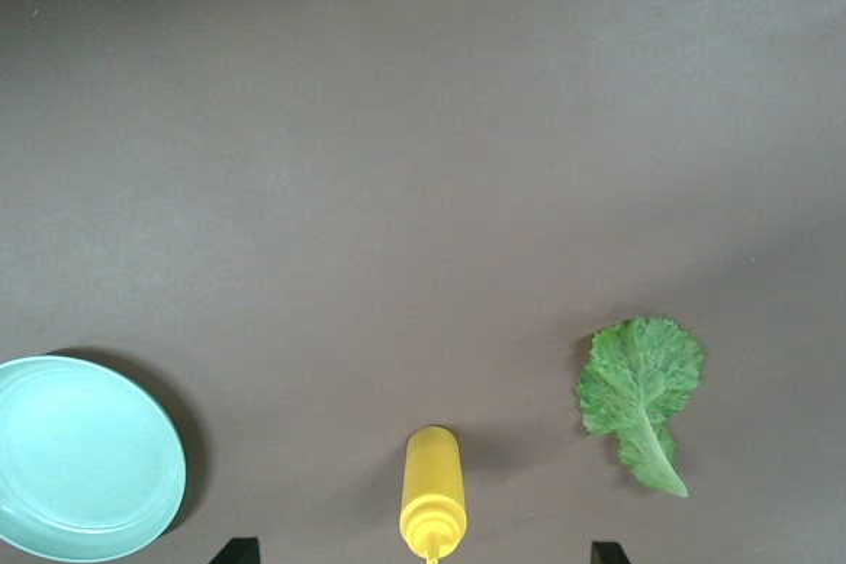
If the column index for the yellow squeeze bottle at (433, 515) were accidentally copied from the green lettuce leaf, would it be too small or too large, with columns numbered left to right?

too large

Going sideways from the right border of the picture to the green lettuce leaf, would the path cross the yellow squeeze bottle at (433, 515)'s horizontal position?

no

